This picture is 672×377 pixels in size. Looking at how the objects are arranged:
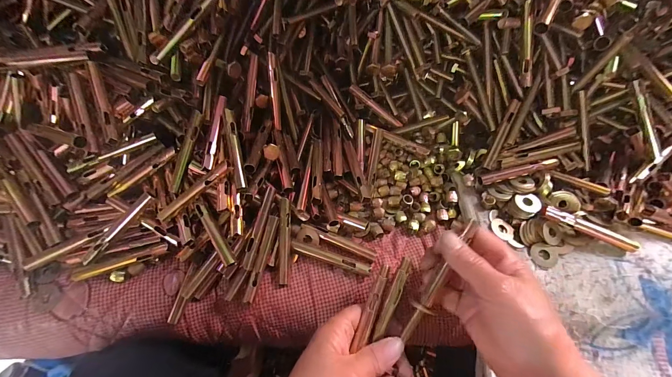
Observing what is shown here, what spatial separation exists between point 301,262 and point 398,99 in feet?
0.829

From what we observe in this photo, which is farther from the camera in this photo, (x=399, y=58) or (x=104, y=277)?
(x=399, y=58)

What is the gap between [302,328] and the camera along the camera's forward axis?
0.277 m

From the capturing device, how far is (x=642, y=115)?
29.1cm

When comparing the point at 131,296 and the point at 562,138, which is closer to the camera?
the point at 131,296

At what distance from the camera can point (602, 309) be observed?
263mm

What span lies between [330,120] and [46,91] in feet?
0.962

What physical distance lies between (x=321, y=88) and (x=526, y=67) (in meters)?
0.224

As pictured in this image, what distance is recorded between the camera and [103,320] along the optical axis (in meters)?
0.272

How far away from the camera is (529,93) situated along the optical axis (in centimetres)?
32.0

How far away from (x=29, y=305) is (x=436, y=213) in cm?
41.3

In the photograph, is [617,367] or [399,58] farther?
[399,58]

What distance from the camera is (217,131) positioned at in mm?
290

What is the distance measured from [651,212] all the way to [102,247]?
52.1 cm

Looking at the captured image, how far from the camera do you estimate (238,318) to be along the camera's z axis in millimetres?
278

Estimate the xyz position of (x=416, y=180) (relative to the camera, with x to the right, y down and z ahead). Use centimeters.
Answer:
(9.6, -0.9, 34.4)

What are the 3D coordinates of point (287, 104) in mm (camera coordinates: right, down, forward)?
(-58, -100, 342)

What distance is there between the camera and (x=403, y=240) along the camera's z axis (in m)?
0.313

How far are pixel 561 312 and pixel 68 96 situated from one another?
507 millimetres

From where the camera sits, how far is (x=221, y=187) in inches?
10.91

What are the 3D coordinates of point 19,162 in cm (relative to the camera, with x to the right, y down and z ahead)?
(-31.2, -2.6, 28.3)
